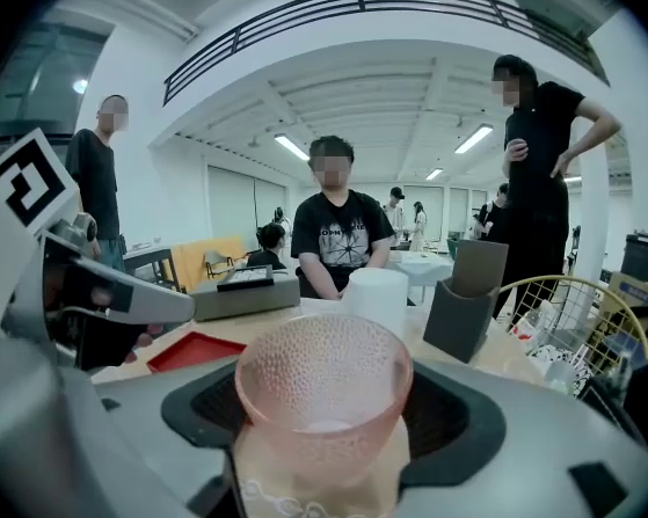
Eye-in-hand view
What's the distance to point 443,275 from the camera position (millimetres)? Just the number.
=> 1575
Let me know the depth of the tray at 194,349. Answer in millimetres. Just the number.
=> 228
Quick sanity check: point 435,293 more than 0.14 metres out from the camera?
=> Yes.
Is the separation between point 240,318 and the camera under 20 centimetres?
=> No.
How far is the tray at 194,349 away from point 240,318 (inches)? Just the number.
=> 4.7
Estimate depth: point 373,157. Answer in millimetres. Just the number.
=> 4110
